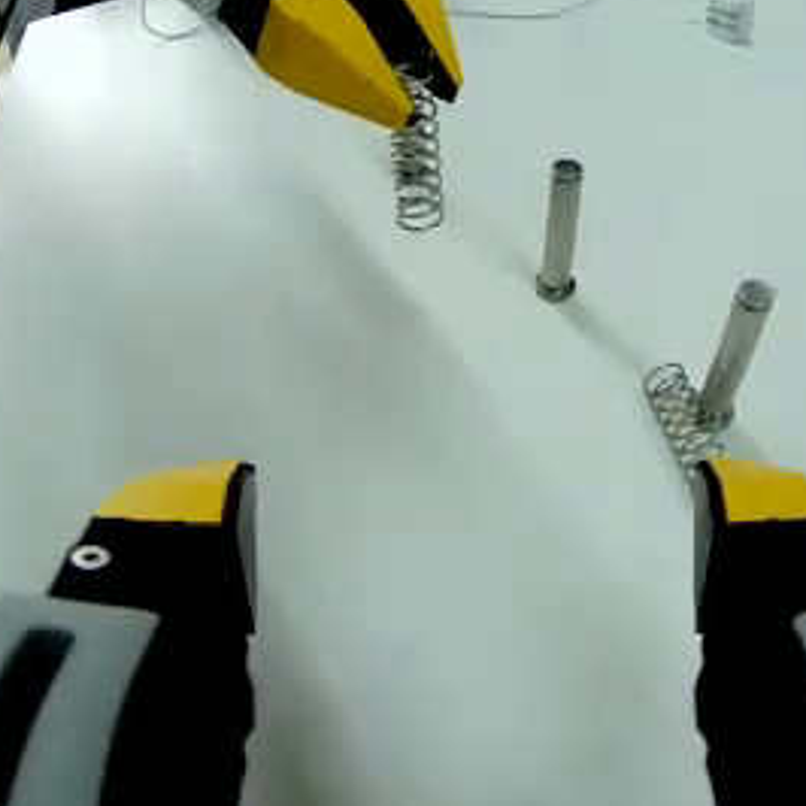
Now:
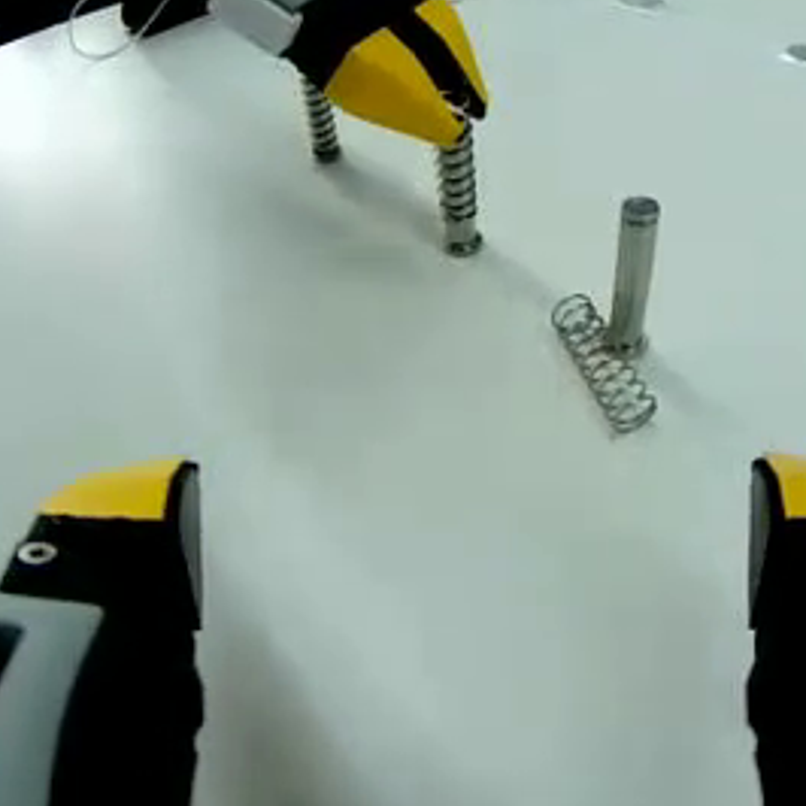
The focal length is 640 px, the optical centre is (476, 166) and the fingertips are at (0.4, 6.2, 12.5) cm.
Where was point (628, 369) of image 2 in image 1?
[710, 436]
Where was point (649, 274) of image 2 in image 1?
[750, 354]
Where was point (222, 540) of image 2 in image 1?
[274, 541]
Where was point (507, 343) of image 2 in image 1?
[591, 399]
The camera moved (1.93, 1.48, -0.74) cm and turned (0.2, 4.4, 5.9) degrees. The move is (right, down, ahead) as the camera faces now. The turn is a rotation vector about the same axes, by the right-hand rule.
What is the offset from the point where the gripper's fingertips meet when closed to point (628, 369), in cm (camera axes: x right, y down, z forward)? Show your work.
Match in image 1: (710, 436)
Lens distortion: too large to triangulate
Depth ≈ 19.1 cm
Right of the camera ≈ 4.8 cm
Down from the camera ≈ 6.4 cm
From the fingertips = (right, down, depth) - fingertips = (4.8, 6.4, 19.1) - (0.4, 6.2, 12.5) = (4.4, 0.2, 6.6) cm
Is that point where the fingertips would close? no
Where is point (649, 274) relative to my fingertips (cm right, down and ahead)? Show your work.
Match in image 1: (750, 354)
Lens distortion: too large to triangulate
Depth ≈ 18.9 cm
Right of the camera ≈ 5.3 cm
Down from the camera ≈ 3.3 cm
From the fingertips = (right, down, depth) - fingertips = (5.3, 3.3, 18.9) - (0.4, 6.2, 12.5) = (4.9, -2.9, 6.4) cm
Is that point where the fingertips would close? no
